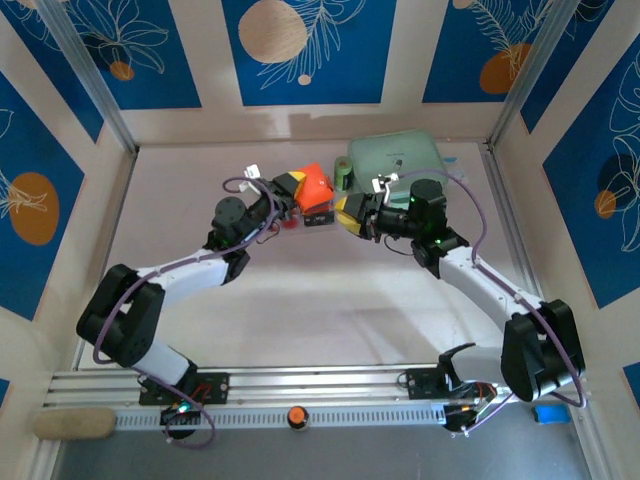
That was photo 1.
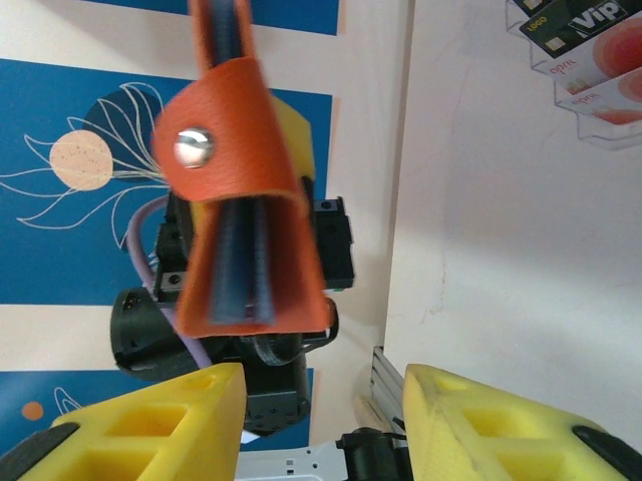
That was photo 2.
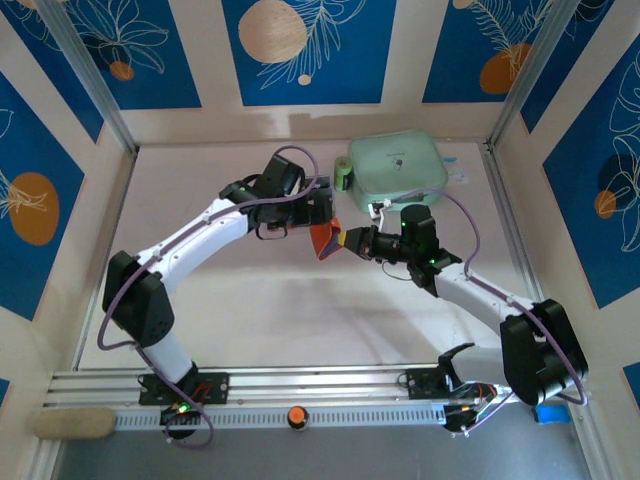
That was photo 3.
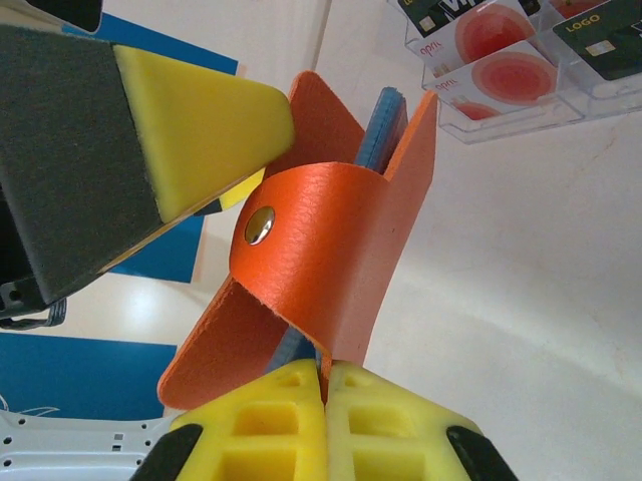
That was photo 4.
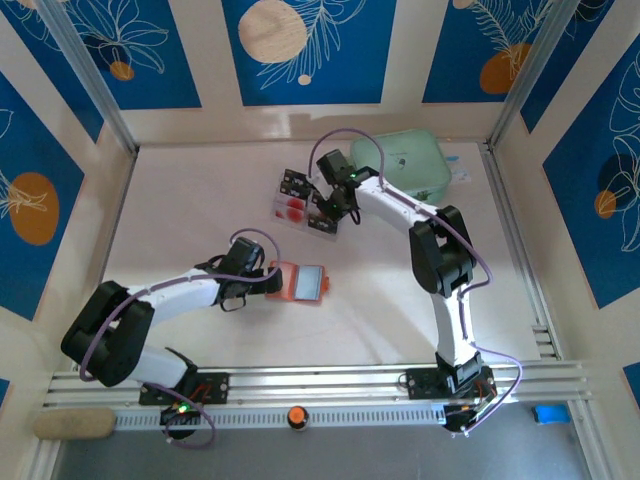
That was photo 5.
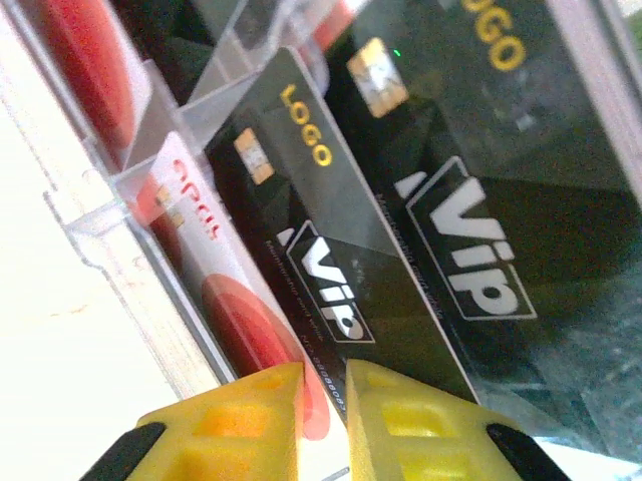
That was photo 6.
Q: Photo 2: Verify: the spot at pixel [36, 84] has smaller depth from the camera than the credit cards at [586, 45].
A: No
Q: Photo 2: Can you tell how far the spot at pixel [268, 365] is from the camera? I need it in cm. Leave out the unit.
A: 28.6
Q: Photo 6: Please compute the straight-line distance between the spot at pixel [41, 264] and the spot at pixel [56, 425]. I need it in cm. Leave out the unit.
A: 6.2
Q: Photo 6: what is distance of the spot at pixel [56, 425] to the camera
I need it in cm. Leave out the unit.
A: 14.8
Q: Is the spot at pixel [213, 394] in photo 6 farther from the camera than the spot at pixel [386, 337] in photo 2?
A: No
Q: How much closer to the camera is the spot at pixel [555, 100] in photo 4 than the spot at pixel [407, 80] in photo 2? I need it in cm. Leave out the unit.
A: 47.1
